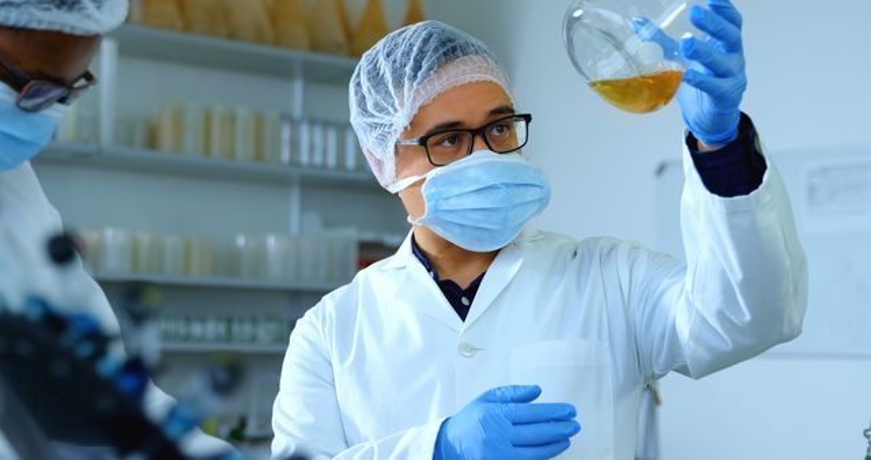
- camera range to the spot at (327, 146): 364 cm
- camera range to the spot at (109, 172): 347 cm
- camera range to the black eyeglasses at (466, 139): 171 cm
